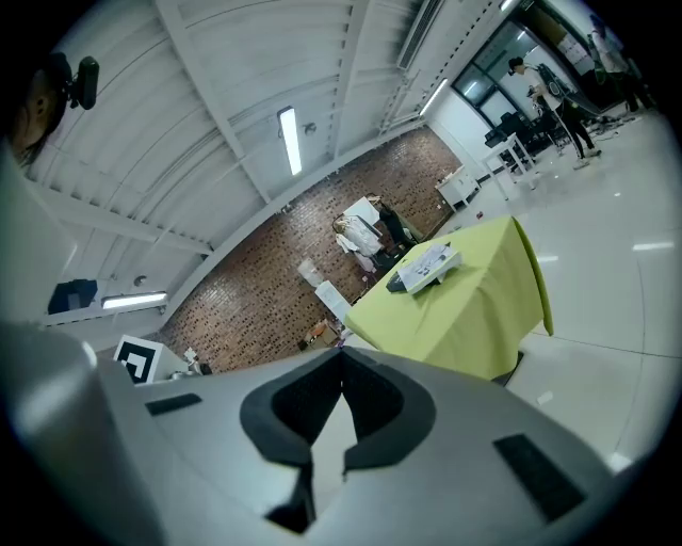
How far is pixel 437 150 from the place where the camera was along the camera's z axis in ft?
11.63

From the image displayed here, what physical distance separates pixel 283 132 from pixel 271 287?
2.42 metres

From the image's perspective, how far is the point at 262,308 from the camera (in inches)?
110.57

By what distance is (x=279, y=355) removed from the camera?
2807 mm

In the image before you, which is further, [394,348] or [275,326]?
[275,326]

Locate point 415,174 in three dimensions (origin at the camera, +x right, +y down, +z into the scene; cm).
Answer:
(183.6, -239.0, 338.9)

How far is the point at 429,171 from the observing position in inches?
135.95

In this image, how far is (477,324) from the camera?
305 mm

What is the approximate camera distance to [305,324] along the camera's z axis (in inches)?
114.22

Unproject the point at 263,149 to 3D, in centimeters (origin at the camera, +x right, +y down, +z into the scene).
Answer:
(-112.0, -180.3, 191.6)

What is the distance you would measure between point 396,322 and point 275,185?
3.36m

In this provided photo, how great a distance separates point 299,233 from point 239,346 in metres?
2.52

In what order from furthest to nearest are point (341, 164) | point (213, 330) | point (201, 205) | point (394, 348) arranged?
point (341, 164) > point (213, 330) > point (201, 205) > point (394, 348)

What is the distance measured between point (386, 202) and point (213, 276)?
3851mm

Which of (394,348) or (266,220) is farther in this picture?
(266,220)

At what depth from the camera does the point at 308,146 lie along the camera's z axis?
2.54 meters

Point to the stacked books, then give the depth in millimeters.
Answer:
(431, 265), 483 millimeters

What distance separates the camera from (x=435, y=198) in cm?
341.7
